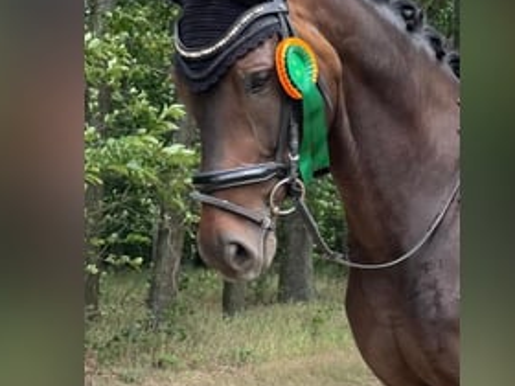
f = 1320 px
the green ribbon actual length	0.25 m
